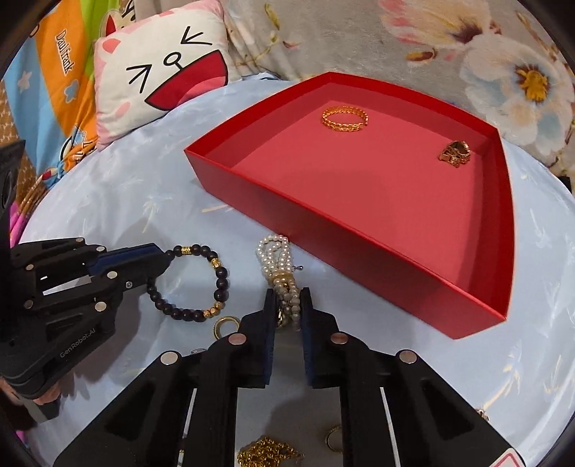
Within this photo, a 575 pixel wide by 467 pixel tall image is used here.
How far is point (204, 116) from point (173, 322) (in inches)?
13.15

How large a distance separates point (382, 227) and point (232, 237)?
0.110 m

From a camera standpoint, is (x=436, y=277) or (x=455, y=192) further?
(x=455, y=192)

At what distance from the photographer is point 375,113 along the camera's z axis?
0.805 ft

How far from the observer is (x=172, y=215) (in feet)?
0.592

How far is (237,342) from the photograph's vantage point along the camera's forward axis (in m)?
0.075

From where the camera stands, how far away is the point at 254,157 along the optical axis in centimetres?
21.4

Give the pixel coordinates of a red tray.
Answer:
(359, 230)

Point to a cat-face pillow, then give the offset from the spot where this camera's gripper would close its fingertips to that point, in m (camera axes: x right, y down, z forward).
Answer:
[162,72], offset (-0.256, -0.376, 0.165)

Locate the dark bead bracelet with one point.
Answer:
(219,277)

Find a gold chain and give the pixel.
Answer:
[266, 453]

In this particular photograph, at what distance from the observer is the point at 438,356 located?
9.7cm

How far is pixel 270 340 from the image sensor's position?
3.19 inches

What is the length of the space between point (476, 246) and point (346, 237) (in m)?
0.124

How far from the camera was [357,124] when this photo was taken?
0.723 ft

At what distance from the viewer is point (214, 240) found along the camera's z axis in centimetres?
15.9

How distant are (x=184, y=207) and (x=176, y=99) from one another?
33.6 cm

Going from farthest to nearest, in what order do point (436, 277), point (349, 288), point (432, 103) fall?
point (432, 103)
point (349, 288)
point (436, 277)

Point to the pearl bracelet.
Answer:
(275, 252)

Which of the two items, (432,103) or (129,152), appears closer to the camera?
(432,103)

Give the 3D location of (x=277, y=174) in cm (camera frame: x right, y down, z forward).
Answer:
(-1.0, -6.1, 19.5)

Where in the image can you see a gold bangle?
[345,119]

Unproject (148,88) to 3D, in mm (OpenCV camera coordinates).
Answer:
(-284, -309, 300)
